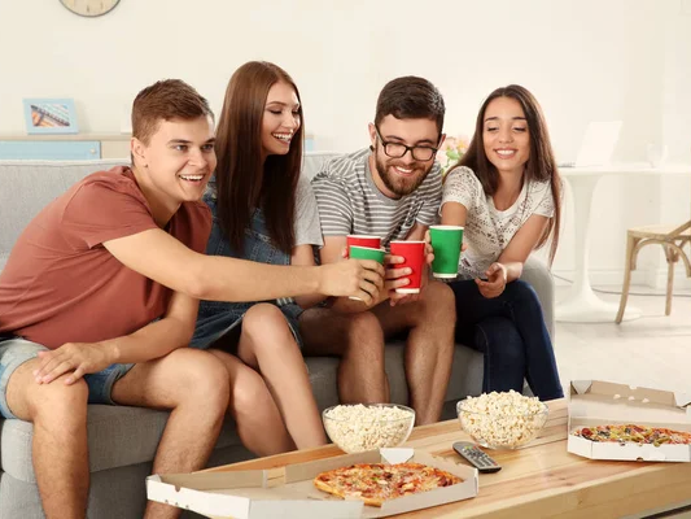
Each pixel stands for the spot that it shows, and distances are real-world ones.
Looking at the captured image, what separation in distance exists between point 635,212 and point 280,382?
175 inches

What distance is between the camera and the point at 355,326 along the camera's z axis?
2.42 metres

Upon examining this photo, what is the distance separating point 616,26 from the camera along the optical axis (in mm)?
6050

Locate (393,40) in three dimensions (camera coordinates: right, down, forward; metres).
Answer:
(0.28, -1.27, 5.97)

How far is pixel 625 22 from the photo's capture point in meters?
6.04

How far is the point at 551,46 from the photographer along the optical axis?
19.9 ft

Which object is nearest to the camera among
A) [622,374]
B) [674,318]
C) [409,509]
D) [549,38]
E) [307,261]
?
[409,509]

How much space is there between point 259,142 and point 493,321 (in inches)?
30.7

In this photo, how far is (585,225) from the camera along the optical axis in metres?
5.09

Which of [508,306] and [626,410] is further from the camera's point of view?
[508,306]

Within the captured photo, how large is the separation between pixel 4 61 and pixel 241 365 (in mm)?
4077

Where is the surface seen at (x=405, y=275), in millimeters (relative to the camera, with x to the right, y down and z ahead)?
(125, 34, 2153)

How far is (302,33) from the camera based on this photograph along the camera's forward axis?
5924mm

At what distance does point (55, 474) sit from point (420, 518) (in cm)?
76

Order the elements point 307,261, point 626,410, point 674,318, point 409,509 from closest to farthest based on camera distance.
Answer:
point 409,509 → point 626,410 → point 307,261 → point 674,318

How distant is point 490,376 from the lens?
2669mm

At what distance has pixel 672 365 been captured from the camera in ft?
13.6

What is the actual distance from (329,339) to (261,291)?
1.31 ft

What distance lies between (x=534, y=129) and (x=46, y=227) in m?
1.35

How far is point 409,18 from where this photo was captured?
19.5 ft

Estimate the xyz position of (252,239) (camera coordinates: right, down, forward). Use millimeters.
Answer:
(-229, -49, 2506)

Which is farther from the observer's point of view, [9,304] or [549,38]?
[549,38]

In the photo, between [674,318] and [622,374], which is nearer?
[622,374]
